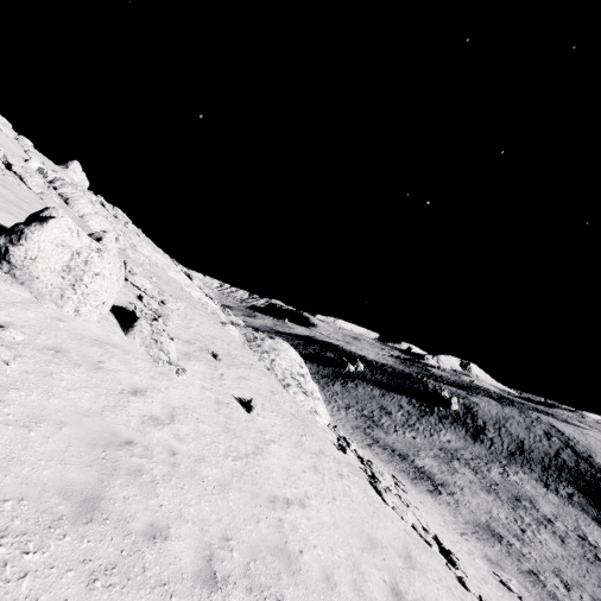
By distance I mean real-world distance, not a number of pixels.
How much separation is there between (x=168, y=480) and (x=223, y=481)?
66.7 inches

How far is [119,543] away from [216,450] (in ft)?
14.3

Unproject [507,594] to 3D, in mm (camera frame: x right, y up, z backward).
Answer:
(12340, -17664, -24700)

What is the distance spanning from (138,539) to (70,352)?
498 centimetres

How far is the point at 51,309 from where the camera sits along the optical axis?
32.4ft

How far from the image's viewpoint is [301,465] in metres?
13.2

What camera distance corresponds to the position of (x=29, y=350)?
7.75 m

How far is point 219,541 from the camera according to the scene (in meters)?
7.04

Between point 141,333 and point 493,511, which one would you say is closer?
point 141,333

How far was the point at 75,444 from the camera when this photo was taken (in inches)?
258

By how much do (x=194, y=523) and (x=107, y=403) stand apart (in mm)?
3217

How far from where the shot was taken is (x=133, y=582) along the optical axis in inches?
204

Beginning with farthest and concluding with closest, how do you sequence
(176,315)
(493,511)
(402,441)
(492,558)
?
(402,441), (493,511), (492,558), (176,315)

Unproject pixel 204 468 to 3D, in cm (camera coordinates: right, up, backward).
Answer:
(-223, -384, -874)

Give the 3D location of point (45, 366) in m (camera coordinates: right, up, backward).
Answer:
(-5.42, -1.39, -7.74)

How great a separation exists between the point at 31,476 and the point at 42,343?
3.83 meters

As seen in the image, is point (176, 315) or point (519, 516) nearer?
point (176, 315)

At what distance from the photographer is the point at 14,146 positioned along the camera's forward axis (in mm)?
23932

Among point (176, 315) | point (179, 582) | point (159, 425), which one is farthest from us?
point (176, 315)

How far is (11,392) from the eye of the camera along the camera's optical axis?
254 inches

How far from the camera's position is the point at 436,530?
27.6 m

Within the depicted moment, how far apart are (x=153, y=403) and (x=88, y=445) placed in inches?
117
